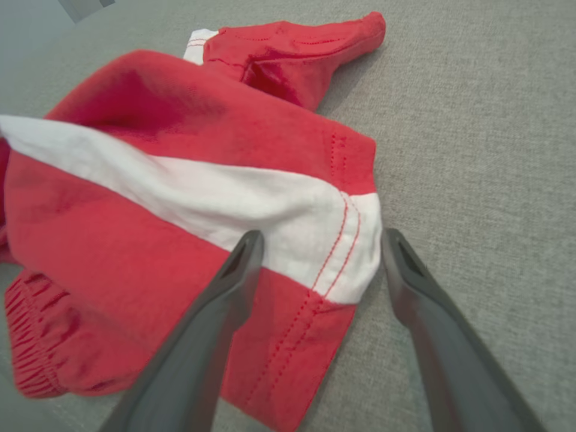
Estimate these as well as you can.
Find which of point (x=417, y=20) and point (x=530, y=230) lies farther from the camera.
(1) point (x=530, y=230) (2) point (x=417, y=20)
2
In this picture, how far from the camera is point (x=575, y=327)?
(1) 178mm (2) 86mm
2
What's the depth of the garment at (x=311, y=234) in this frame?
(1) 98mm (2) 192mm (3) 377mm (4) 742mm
1
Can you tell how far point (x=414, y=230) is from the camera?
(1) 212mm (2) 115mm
2
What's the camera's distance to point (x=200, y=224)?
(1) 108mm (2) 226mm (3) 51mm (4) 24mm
1
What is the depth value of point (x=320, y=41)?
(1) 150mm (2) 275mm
1
